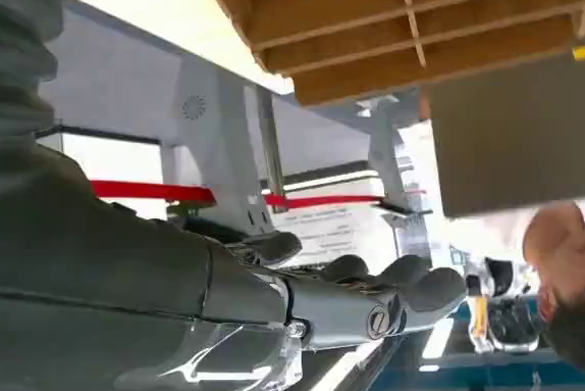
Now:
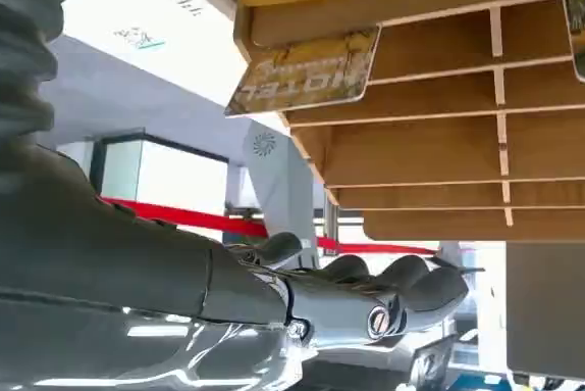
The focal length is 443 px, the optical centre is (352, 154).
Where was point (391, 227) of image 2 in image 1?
[321, 88]
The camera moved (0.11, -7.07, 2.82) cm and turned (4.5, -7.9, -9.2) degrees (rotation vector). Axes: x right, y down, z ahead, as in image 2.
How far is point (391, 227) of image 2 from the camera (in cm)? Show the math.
In image 1: (321, 88)
Lens distortion: small
Corrected for the turn = (321, 88) rotated by (-4.5, 7.9, 9.2) degrees = (390, 124)
Disparity in y = 124 - 227 = -103 px
Pixels from centre = 124 - 154 = -30 px
Depth = (focal length * move down - pixels from centre * move ahead) / disparity = (443 * (-7.07) - (-30) * 2.82) / (-103) = (-3132.01 - (-84.6)) / (-103) = -3047.41 / (-103) = 29.6 cm
